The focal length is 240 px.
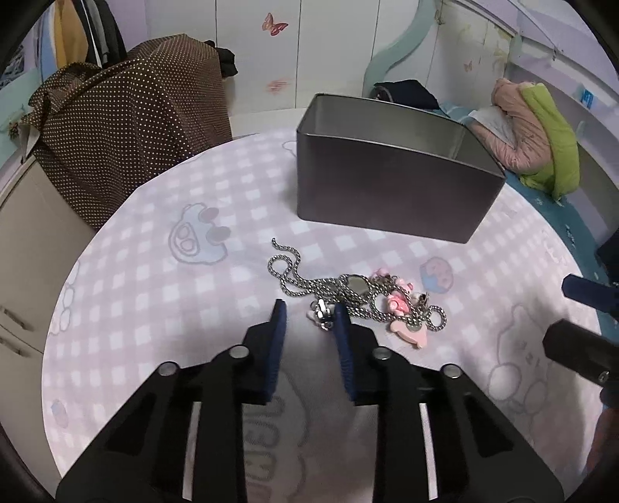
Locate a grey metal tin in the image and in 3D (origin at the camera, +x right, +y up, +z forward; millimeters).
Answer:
(391, 182), at (49, 40, 134)

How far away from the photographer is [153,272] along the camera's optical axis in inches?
5.50

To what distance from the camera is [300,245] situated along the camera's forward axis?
0.518 ft

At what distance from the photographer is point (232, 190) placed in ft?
0.627

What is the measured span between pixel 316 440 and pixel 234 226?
0.483ft

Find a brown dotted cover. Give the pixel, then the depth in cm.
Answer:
(128, 124), 34.8 cm

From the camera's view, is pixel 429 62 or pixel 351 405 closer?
pixel 351 405

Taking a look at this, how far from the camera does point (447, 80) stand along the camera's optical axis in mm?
1023

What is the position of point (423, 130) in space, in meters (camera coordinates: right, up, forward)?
(0.104, 0.109, 0.182)

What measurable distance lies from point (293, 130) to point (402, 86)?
107.7cm

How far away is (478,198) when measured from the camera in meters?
0.128

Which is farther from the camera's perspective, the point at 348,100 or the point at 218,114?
the point at 218,114

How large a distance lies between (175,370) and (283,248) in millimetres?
105

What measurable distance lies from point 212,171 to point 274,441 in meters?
0.222

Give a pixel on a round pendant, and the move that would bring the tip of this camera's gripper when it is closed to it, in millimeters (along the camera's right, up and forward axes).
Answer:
(358,285), offset (29, 13, 8)

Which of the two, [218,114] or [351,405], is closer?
[351,405]

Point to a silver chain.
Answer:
(318, 284)

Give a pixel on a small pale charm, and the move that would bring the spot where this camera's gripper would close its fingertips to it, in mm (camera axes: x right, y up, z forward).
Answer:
(319,312), offset (5, 0, -3)

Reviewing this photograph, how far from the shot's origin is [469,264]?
151 mm

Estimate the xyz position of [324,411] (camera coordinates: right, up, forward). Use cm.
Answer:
(0.7, -7.9, 9.6)

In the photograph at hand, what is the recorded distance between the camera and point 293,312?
129mm

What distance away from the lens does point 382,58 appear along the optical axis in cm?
91.9
